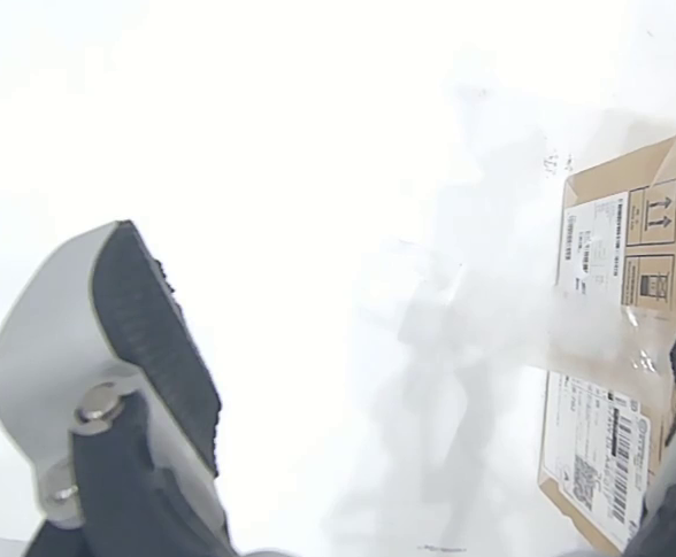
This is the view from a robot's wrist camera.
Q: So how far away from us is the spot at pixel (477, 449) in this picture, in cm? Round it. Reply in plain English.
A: The camera is 40 cm from the spot at pixel (477, 449).
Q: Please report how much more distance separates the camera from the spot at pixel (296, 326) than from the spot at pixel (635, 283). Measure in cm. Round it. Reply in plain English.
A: Around 12 cm, I think.
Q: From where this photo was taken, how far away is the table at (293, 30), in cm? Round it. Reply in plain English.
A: I'd estimate 39 cm.
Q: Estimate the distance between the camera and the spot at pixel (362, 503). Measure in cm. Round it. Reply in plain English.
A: It's about 41 cm away.
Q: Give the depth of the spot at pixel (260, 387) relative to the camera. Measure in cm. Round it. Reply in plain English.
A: 40 cm, roughly.
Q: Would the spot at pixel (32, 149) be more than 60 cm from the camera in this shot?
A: no
